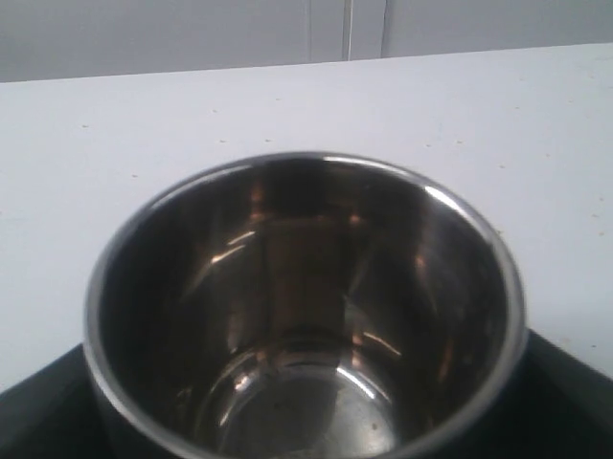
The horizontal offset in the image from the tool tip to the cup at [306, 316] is 1 mm to the left.
